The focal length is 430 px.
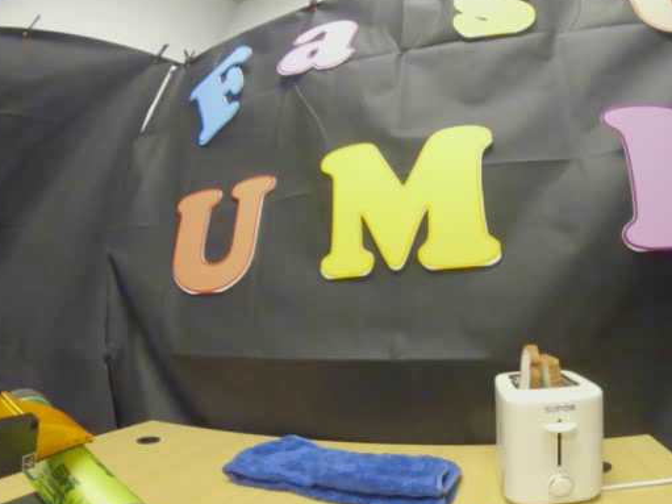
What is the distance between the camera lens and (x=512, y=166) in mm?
719

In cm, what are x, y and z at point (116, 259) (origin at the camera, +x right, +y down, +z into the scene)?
(-68.5, -1.0, 117.1)

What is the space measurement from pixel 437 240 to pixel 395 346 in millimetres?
234

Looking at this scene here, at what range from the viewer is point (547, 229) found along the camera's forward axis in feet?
2.137

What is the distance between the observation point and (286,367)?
82.9 centimetres

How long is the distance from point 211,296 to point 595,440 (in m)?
0.868

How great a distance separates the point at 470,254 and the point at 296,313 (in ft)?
1.217

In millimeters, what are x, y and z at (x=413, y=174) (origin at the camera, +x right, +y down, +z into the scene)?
(146, -178, 825)

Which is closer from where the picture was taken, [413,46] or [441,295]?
[441,295]

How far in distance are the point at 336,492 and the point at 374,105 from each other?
880 mm

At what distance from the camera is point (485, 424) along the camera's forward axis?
636 mm

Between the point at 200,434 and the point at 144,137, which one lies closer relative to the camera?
the point at 200,434

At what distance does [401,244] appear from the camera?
2.600 feet

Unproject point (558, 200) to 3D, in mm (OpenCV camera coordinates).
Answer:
(373, -114, 654)

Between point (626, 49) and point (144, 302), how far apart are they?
135.0cm

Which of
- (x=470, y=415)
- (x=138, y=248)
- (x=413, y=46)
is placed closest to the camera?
(x=470, y=415)

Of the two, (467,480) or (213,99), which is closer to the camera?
(467,480)

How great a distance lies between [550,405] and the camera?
39.0 cm

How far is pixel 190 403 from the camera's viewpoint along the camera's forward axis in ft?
3.144

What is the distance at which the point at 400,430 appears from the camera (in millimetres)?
706

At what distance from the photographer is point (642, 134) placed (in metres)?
0.571

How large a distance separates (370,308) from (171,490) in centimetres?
51.1

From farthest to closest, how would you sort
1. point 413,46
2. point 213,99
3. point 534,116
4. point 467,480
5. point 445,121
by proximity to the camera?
point 213,99 > point 413,46 > point 445,121 > point 534,116 > point 467,480
